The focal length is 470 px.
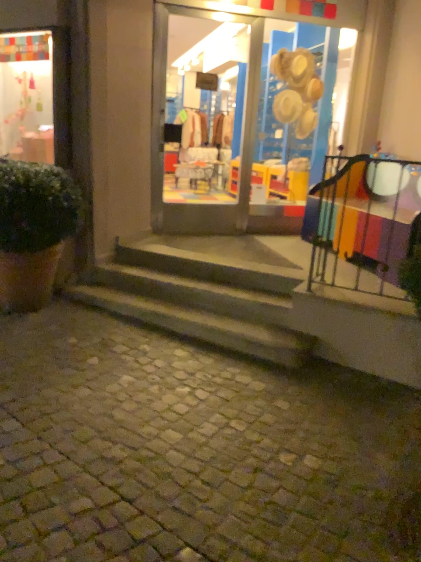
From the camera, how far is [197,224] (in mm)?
4883

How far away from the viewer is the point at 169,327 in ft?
10.6

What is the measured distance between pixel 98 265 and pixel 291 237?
6.74 ft

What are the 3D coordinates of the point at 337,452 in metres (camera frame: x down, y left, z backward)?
(0.82, -0.59, -2.16)

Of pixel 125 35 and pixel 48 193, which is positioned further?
pixel 125 35

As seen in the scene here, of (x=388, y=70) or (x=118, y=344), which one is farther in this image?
(x=388, y=70)

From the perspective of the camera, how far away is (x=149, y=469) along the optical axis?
1.94 meters

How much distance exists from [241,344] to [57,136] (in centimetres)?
213

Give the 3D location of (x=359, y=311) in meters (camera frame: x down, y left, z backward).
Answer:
(0.23, -0.92, -2.87)

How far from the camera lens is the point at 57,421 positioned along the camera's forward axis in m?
2.19

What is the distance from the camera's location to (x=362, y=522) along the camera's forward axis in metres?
1.79

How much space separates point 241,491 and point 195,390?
76 centimetres

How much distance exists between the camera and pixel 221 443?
2.15 metres

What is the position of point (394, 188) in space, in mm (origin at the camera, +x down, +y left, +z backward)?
(-745, -1605, -4074)

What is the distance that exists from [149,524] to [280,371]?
4.54 feet

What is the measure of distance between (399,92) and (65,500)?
437 cm

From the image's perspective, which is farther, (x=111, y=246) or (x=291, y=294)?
(x=111, y=246)

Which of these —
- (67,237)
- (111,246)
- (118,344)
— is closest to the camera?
(118,344)

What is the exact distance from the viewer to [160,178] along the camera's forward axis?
4.66m

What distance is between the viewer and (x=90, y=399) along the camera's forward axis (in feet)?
7.84

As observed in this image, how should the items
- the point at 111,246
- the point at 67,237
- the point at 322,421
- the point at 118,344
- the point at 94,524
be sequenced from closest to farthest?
the point at 94,524 → the point at 322,421 → the point at 118,344 → the point at 67,237 → the point at 111,246

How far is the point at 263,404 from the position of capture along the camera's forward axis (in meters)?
2.49

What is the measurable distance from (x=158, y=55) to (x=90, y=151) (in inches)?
52.9
